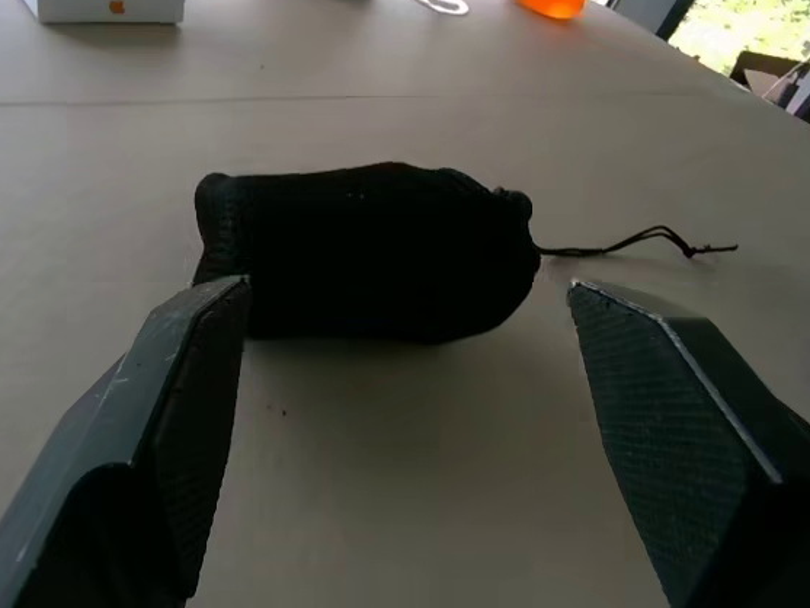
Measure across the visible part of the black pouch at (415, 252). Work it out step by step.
Actual size ~ 13.3 cm
Edges: (204, 249), (539, 255)
Size in pixels = sqrt((539 - 204)**2 + (255 - 249)**2) = 335 px
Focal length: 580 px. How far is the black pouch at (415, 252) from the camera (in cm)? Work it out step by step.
Distance = focal length * actual size / size in pixels = 580 * 13.3 / 335 = 23.0 cm
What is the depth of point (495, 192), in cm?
22.9
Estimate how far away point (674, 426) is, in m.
0.071
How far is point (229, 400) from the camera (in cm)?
8.5
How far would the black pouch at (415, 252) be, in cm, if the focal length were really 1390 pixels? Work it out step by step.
Distance = focal length * actual size / size in pixels = 1390 * 13.3 / 335 = 55.2 cm
